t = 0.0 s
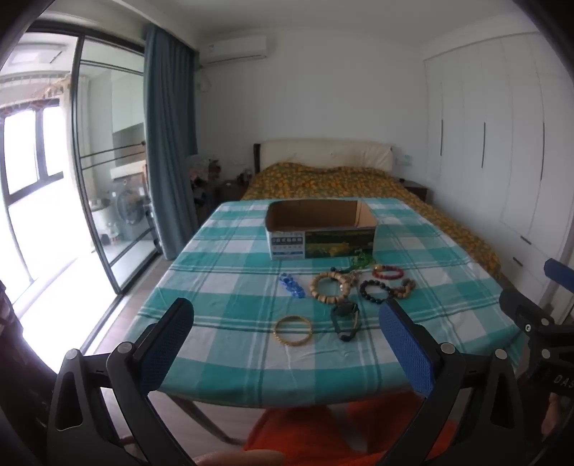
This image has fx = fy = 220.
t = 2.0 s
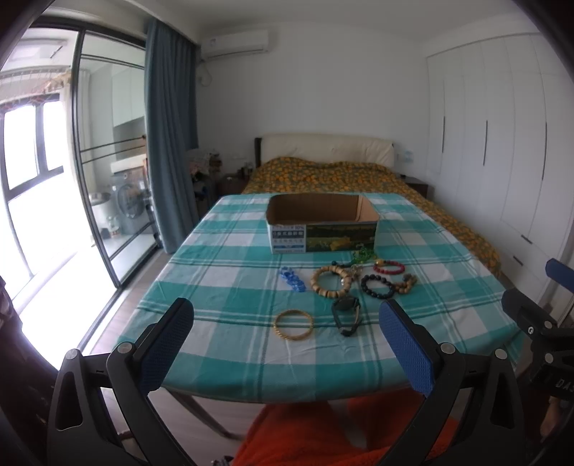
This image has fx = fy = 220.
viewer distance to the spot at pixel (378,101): 2.25 m.
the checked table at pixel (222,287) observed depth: 0.44 m.
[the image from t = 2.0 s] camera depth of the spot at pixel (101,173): 2.12 m.
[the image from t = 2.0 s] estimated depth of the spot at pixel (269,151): 2.49 m.
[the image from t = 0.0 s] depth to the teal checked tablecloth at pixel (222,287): 0.47 m.
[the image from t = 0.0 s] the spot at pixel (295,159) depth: 2.48 m.
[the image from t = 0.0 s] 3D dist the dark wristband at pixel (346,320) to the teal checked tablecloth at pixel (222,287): 0.27 m.
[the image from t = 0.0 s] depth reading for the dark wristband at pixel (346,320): 0.37 m.
